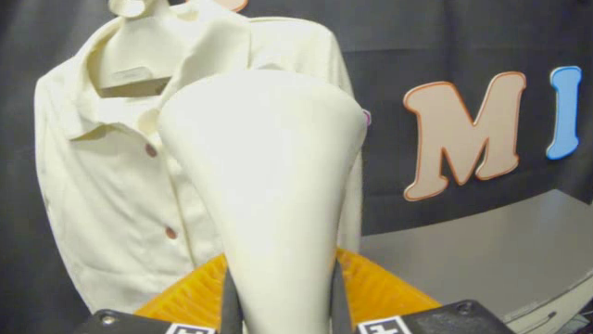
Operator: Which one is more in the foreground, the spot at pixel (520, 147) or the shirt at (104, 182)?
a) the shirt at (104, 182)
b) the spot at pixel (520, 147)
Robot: a
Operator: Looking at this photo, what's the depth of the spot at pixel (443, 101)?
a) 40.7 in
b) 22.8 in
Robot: b
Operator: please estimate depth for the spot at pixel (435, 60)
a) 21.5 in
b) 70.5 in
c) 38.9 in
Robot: a
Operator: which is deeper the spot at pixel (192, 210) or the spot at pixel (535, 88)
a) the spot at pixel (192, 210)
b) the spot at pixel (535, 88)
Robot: b
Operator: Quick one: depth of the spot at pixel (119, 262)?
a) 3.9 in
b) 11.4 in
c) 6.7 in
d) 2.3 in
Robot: b
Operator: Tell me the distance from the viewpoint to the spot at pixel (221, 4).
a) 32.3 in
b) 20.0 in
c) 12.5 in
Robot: b
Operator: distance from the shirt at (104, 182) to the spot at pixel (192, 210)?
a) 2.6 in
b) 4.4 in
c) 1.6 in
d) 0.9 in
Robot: b
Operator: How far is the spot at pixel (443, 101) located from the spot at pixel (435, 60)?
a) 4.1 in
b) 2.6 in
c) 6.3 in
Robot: a
